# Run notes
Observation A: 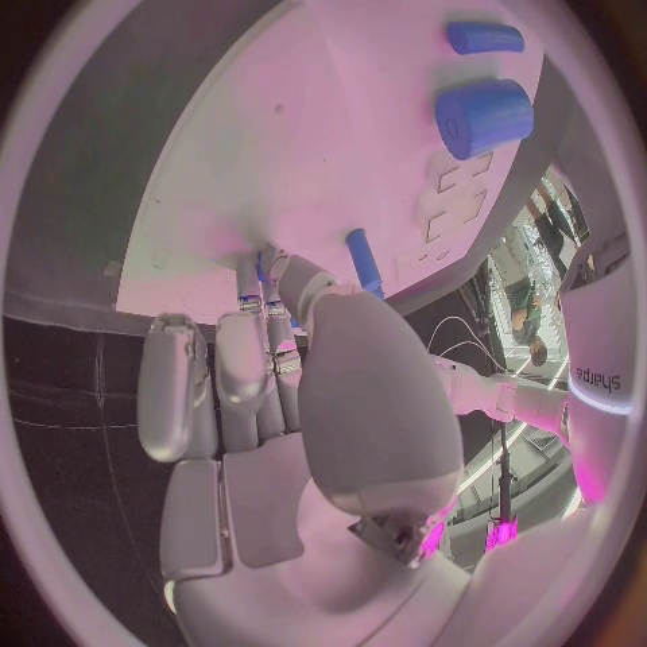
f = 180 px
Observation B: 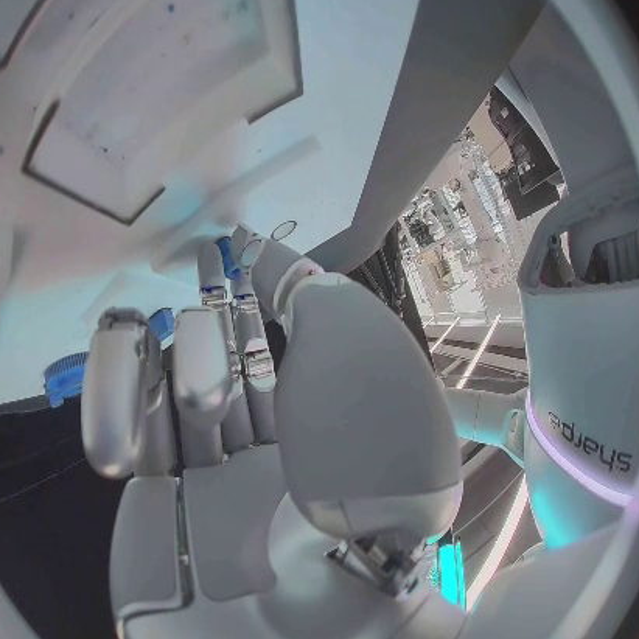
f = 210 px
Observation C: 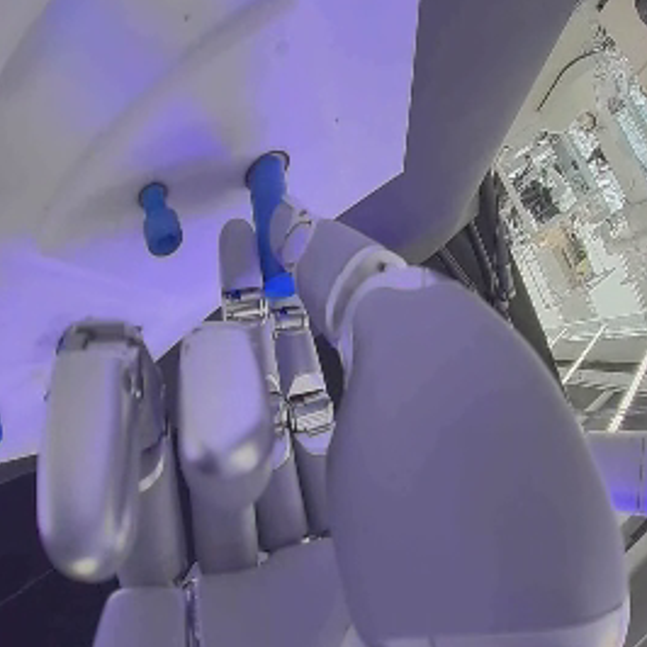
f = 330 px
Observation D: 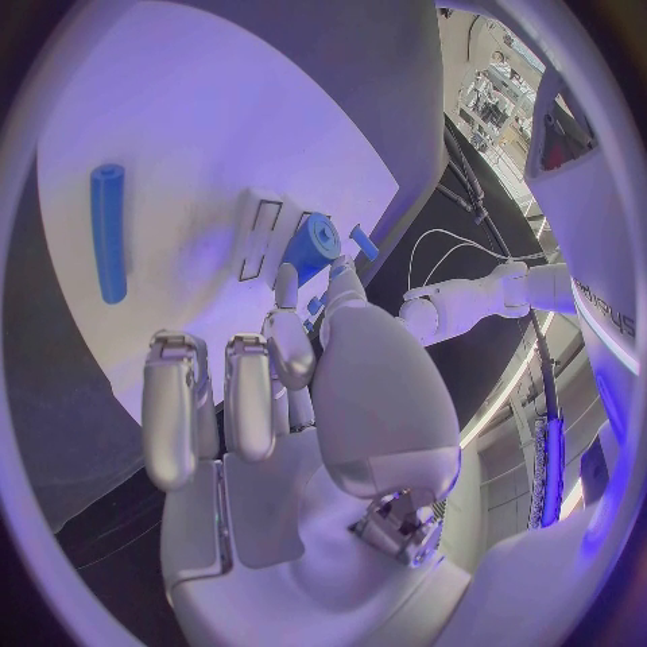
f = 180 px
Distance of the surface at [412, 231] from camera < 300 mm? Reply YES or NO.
NO
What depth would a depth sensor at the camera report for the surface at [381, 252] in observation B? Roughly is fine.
730 mm
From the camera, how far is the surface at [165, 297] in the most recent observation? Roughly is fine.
97 mm
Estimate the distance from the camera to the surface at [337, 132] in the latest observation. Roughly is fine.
111 mm
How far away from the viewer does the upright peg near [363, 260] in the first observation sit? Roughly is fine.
128 mm
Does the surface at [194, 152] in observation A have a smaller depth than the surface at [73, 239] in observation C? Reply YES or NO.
YES
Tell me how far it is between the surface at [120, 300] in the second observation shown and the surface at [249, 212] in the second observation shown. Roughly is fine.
99 mm
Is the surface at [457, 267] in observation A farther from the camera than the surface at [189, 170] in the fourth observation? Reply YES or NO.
YES
